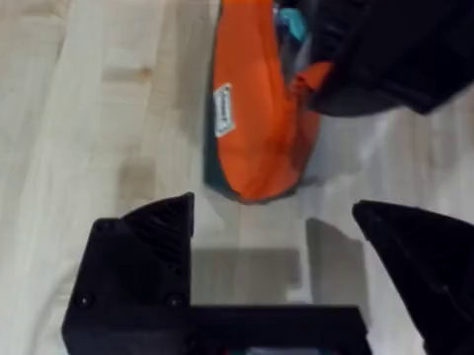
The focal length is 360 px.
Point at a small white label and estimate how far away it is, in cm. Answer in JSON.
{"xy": [224, 123], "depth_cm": 26.8}
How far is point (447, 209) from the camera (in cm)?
29.9
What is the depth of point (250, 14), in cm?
23.9
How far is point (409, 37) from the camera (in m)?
0.116
